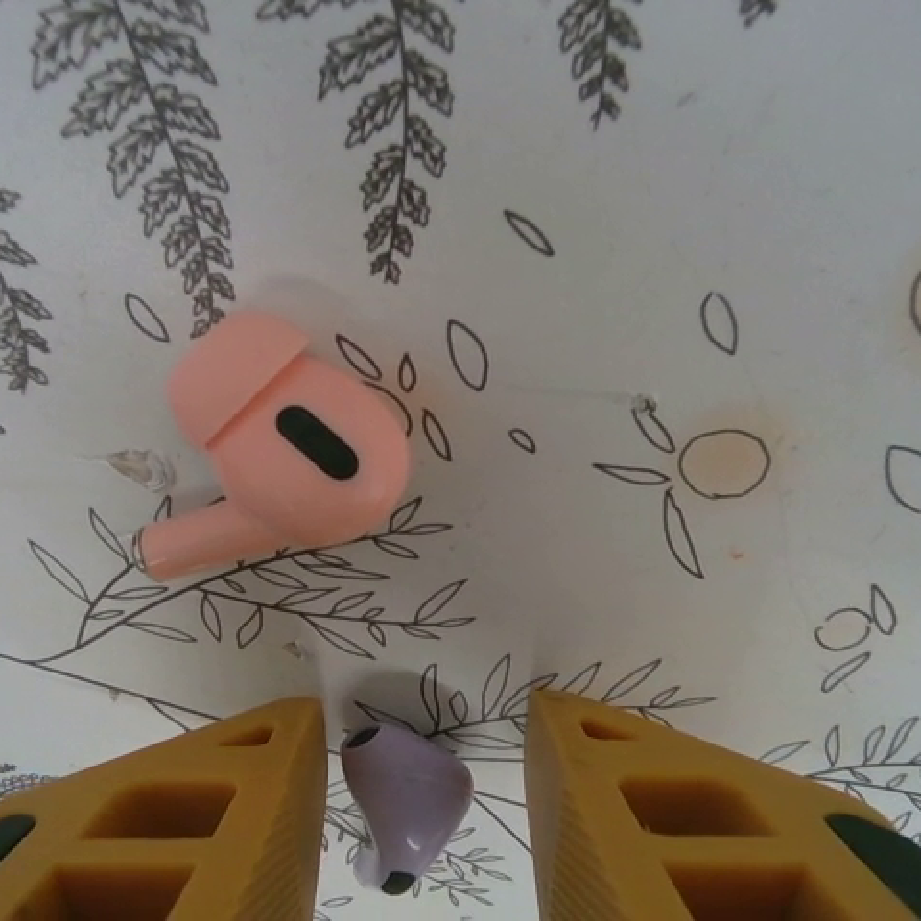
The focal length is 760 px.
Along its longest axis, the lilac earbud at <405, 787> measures 2 centimeters.
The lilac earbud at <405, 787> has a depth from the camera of 8 centimeters.
